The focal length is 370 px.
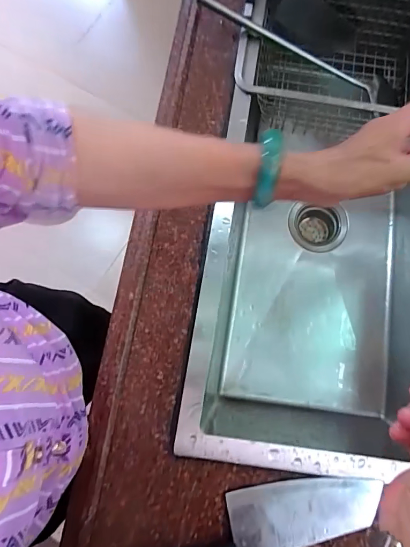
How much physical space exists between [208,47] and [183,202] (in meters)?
0.343

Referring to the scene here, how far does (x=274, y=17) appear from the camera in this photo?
0.579 m

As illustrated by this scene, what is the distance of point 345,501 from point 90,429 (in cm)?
28.9

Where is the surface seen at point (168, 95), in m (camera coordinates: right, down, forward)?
(-0.048, -0.252, 0.509)

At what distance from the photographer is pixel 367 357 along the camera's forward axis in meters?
0.627

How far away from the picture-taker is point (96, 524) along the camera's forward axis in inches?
16.63

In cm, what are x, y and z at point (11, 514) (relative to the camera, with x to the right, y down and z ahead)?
(-13.3, 16.8, 29.6)

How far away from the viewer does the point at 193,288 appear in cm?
46.2

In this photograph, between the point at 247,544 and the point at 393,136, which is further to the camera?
the point at 247,544

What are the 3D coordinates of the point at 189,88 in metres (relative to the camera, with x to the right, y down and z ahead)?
(-0.018, -0.261, 0.504)

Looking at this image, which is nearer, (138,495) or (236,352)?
(138,495)

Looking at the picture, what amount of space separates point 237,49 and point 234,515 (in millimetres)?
585

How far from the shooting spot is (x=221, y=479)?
42.2 centimetres

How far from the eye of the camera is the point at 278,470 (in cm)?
41.6

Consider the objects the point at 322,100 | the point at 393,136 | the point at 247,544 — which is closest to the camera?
the point at 393,136

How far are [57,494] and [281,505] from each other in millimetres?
226

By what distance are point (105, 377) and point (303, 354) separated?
1.087 feet

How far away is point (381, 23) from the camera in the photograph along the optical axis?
56.8 centimetres

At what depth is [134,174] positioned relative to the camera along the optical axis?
11.22 inches

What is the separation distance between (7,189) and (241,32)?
0.432m

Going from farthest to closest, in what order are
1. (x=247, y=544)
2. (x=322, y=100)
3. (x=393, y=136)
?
1. (x=322, y=100)
2. (x=247, y=544)
3. (x=393, y=136)

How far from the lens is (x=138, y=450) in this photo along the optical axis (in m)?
0.433

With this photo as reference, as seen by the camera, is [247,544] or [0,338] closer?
[0,338]
